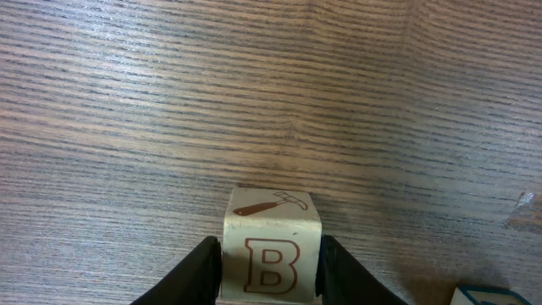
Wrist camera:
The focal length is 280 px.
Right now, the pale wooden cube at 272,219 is 1.5 cm from the gripper tips.
